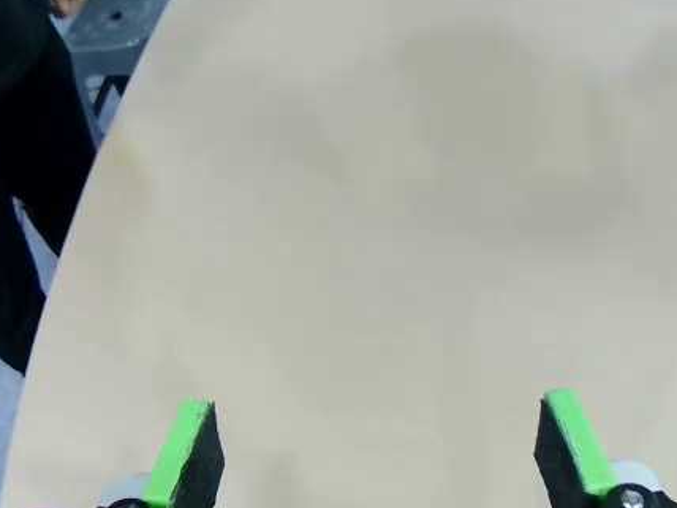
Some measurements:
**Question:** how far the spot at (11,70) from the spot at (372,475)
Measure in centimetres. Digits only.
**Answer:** 57

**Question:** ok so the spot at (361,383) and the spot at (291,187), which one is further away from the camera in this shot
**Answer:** spot at (291,187)

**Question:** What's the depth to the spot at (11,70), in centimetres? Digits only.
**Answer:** 55

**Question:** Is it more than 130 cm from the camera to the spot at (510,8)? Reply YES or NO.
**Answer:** NO

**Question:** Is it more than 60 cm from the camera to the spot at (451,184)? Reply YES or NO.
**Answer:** NO

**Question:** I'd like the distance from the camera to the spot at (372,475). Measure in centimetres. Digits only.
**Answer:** 33

